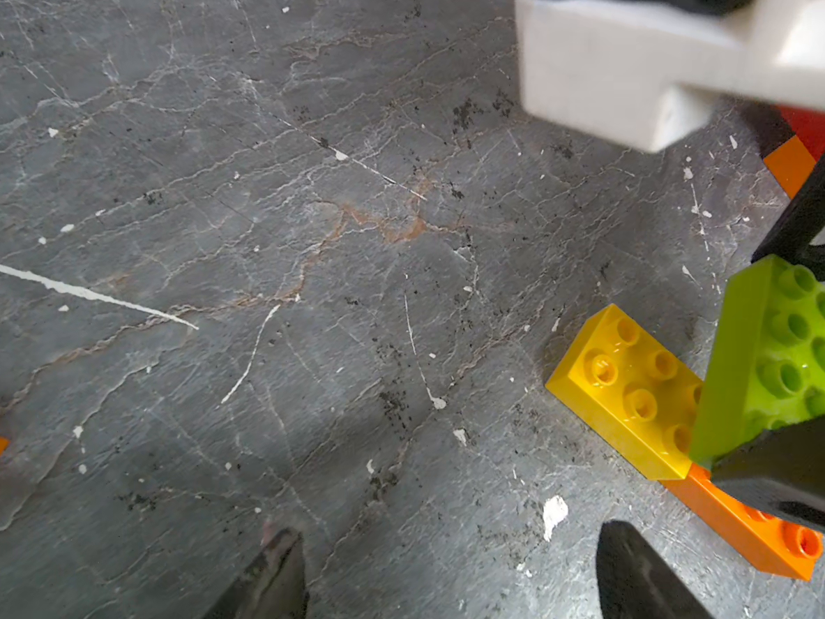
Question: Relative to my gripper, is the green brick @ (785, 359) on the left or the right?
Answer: Right for the green brick @ (785, 359).

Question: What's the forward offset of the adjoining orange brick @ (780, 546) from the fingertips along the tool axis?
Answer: The adjoining orange brick @ (780, 546) is 1.5 inches ahead.

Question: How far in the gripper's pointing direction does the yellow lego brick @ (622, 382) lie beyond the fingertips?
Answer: That'd be 2.5 inches.

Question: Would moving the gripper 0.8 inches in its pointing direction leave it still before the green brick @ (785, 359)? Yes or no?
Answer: Yes.

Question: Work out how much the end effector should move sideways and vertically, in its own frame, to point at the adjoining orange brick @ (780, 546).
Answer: The sideways and vertical offset from the gripper's axis to the adjoining orange brick @ (780, 546) is 4.1 inches to the right and 1.8 inches down.

